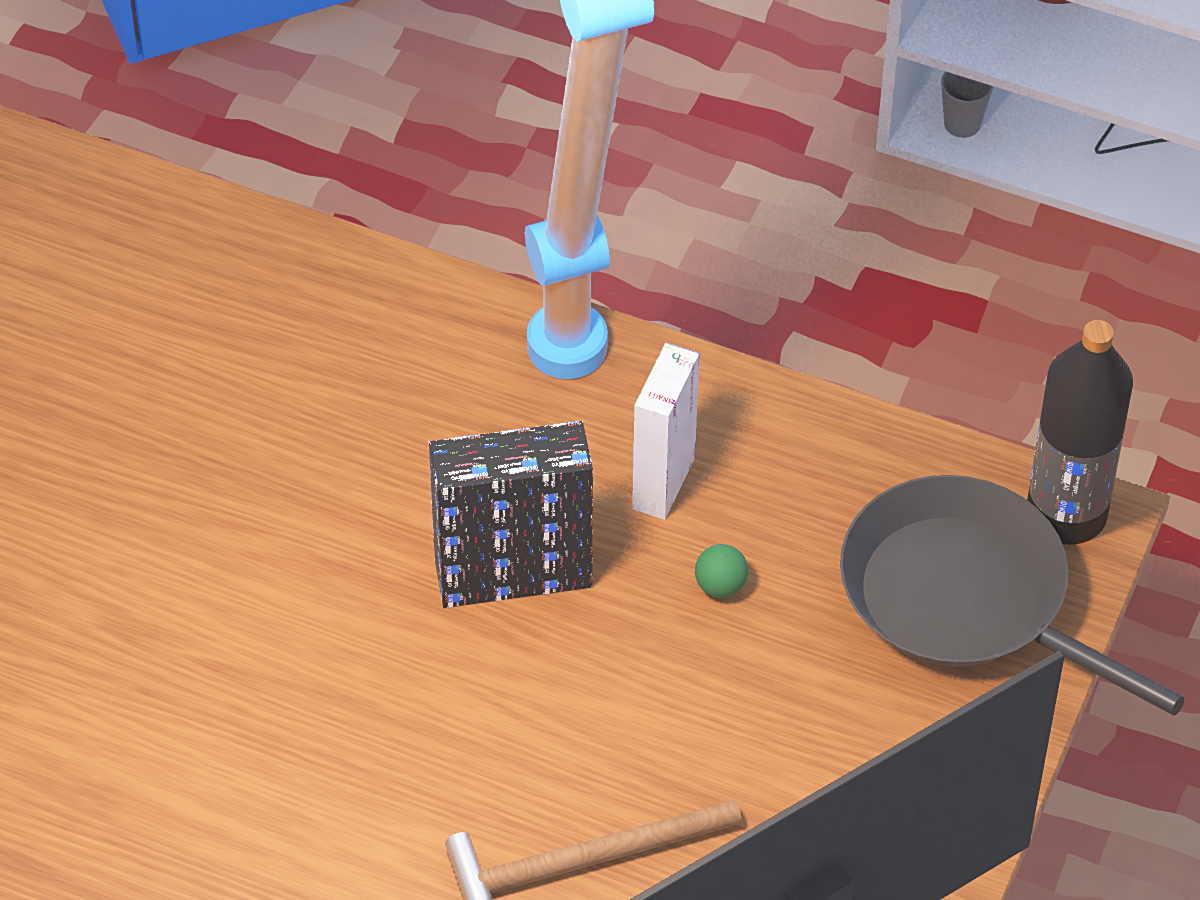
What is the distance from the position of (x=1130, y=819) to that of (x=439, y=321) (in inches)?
41.75

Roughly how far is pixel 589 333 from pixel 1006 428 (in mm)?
923

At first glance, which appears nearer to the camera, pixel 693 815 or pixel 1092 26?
pixel 693 815

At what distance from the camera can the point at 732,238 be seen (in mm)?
5131

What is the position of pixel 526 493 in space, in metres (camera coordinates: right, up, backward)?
(-0.075, -0.044, -3.887)

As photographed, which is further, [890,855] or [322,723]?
[322,723]

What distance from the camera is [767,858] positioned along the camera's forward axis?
3.429 m

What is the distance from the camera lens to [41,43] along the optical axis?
17.506 feet

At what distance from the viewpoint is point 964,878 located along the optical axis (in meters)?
3.729

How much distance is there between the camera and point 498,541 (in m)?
3.946

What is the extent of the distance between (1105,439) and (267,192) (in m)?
1.610

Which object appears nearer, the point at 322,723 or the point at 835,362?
the point at 322,723

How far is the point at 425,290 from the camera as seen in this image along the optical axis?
4284mm

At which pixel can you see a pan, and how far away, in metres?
[968, 578], 4.048 metres

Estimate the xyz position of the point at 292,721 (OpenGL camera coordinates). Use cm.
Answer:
(-31.8, -28.0, -394.1)

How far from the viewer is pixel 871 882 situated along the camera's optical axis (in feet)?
11.823

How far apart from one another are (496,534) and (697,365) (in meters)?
0.283

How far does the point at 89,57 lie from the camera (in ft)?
17.455
